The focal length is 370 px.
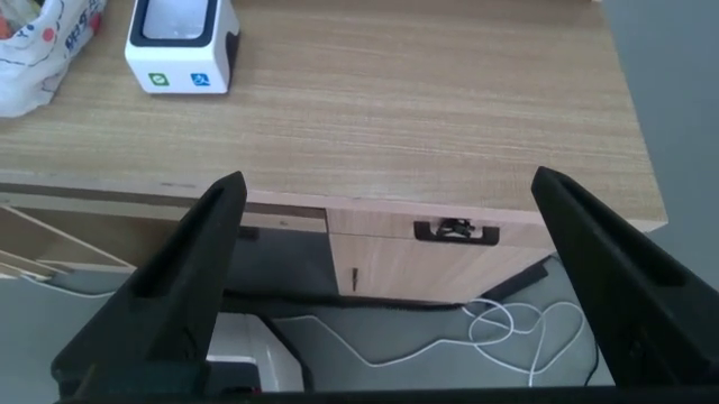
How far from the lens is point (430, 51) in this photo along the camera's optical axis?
0.47 meters

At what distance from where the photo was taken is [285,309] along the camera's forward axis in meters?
1.10

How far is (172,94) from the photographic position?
415 mm

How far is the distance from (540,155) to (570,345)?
3.281ft

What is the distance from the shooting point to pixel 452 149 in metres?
0.41

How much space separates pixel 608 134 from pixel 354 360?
3.078ft

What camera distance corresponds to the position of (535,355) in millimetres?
1138

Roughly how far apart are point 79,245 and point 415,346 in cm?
97.2

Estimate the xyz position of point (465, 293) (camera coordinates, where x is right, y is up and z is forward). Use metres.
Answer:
(0.269, -0.236, 0.926)

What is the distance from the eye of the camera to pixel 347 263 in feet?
2.23

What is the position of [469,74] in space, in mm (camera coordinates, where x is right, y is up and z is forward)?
(138, 158, 460)

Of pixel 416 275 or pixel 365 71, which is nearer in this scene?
pixel 365 71

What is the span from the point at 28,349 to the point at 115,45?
36.20 inches

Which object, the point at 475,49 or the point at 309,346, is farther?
the point at 309,346

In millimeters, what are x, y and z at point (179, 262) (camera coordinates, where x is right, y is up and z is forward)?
(-44, -15, 89)

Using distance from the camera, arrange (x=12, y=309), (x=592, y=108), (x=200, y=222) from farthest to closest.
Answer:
(x=12, y=309) > (x=592, y=108) > (x=200, y=222)

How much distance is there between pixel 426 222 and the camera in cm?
45.0

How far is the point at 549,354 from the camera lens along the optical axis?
1.14 m

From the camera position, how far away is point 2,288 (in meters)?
0.99

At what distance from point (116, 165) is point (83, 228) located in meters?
0.48

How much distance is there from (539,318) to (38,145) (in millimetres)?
1300

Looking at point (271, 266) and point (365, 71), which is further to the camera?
point (271, 266)

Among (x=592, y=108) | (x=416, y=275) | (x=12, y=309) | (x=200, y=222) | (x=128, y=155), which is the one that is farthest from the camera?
(x=12, y=309)
